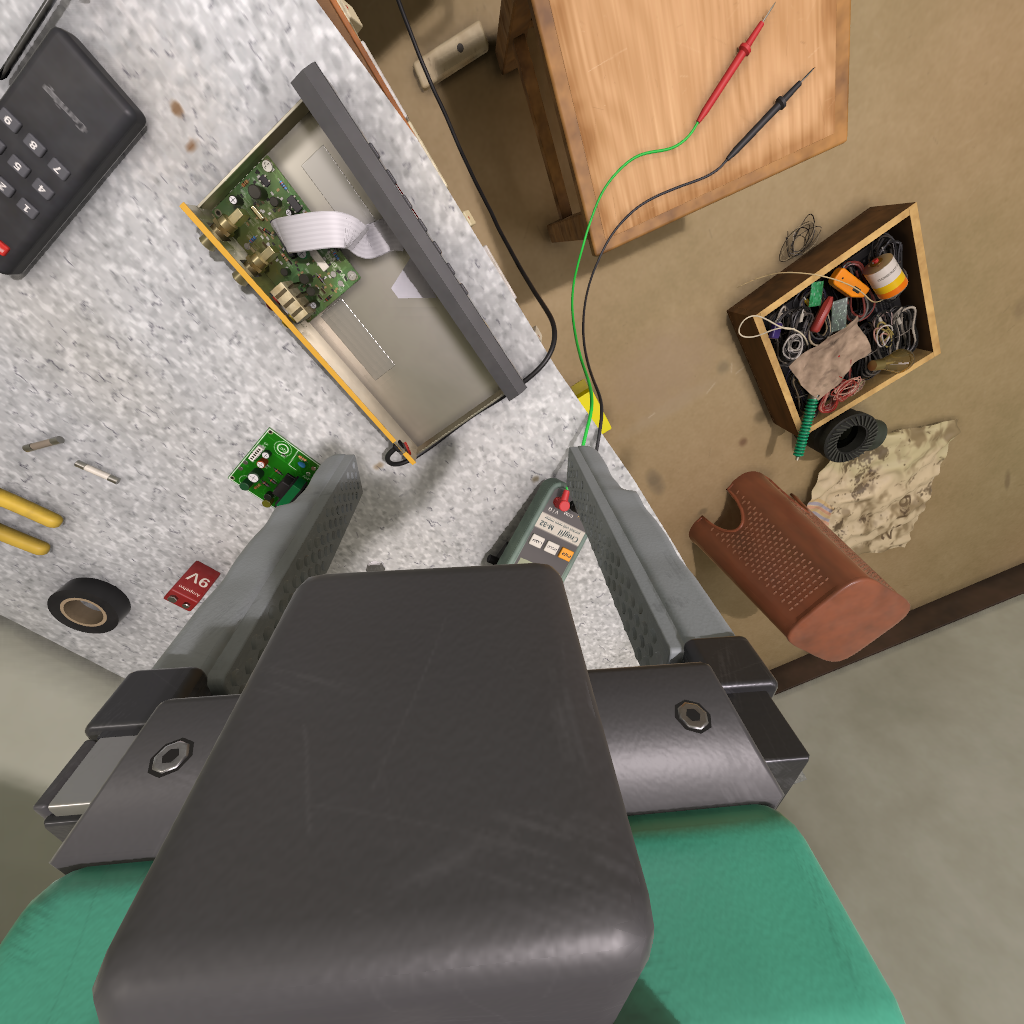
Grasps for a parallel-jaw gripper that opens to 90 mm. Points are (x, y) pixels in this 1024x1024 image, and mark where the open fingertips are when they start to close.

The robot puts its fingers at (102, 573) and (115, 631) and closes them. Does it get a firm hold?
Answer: Yes

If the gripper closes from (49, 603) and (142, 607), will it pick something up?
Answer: Yes

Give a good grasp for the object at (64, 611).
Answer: [[51, 579], [134, 622]]

